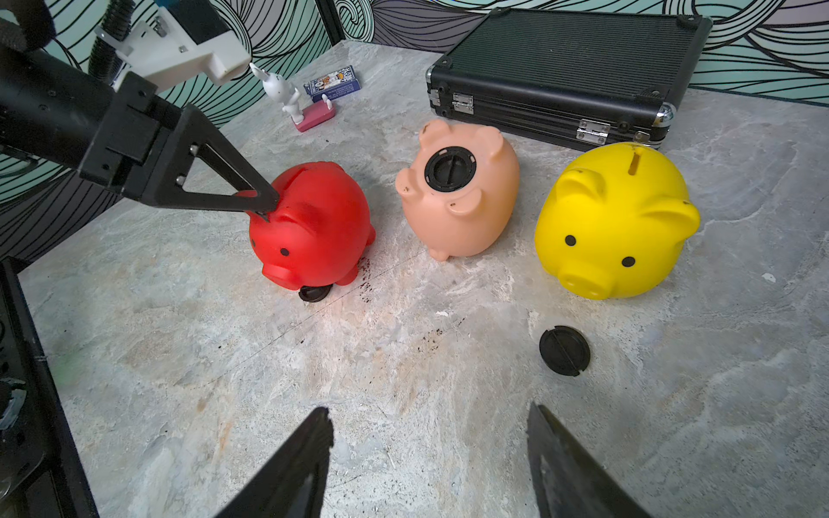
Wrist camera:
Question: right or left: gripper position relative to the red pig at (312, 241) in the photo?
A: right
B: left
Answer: A

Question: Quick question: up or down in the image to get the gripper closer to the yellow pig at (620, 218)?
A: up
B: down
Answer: A

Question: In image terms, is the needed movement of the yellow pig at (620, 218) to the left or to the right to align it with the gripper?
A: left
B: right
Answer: A

